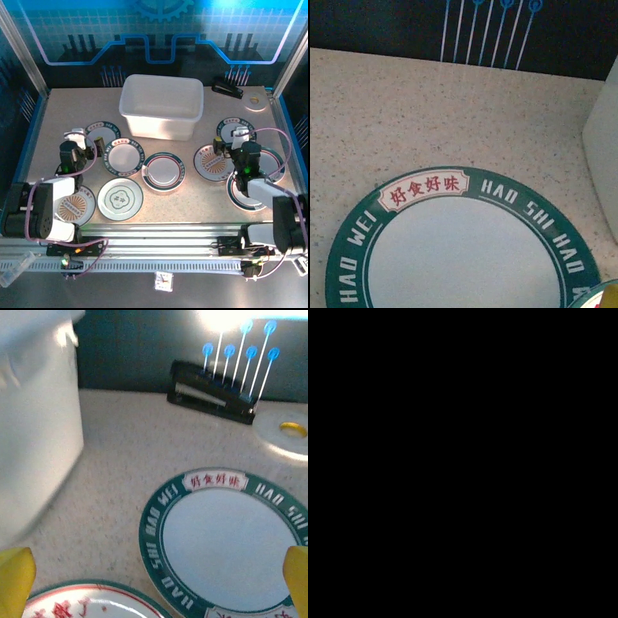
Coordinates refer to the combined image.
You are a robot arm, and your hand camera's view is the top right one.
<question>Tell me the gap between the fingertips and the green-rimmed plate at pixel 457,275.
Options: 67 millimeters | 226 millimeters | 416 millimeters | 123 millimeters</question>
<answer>123 millimeters</answer>
